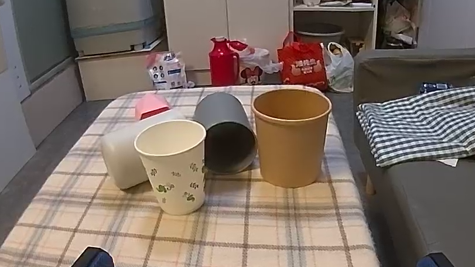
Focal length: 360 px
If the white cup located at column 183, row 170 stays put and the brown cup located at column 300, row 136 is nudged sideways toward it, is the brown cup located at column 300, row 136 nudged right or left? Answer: Left
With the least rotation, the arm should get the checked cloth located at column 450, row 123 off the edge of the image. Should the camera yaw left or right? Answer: Left
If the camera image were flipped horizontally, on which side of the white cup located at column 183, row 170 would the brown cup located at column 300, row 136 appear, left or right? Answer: Left
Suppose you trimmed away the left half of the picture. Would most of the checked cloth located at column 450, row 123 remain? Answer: Yes
